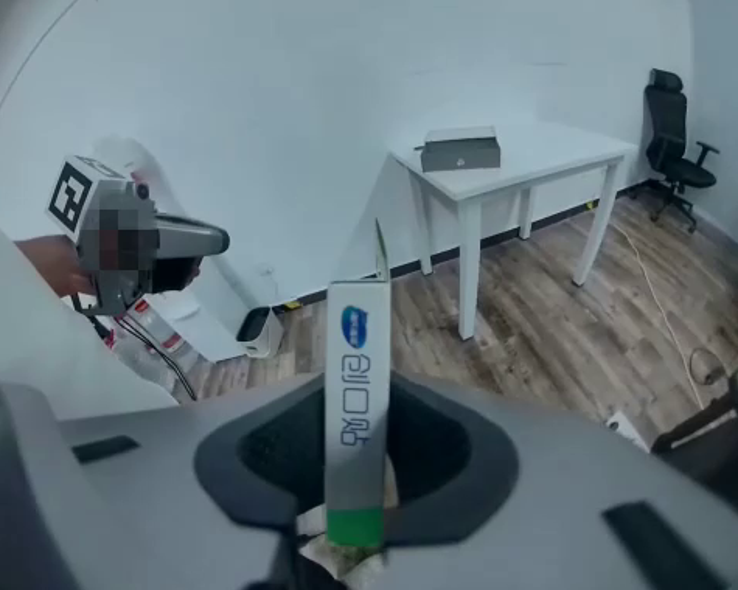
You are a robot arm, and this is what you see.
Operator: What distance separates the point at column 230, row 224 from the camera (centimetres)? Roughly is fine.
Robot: 98 cm or so.
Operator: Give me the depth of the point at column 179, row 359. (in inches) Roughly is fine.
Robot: 48 in or so.
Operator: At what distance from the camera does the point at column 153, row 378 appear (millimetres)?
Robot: Estimated at 1104 mm.
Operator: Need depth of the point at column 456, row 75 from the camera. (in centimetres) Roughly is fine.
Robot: 70 cm.
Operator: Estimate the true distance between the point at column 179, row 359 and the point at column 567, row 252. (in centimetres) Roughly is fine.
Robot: Somewhere around 246 cm.
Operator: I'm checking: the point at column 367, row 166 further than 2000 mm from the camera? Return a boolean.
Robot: False
